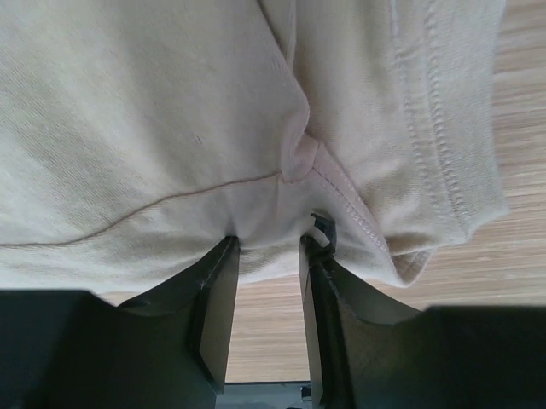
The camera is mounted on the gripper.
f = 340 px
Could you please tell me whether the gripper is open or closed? Partly open
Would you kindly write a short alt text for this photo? Robot gripper over pale stitched fabric
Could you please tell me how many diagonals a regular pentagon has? A regular pentagon has five diagonals.
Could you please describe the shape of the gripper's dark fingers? Long and tapering towards the tips
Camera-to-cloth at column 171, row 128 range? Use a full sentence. The cloth at column 171, row 128 appears at a camera distance of 10.8 cm.
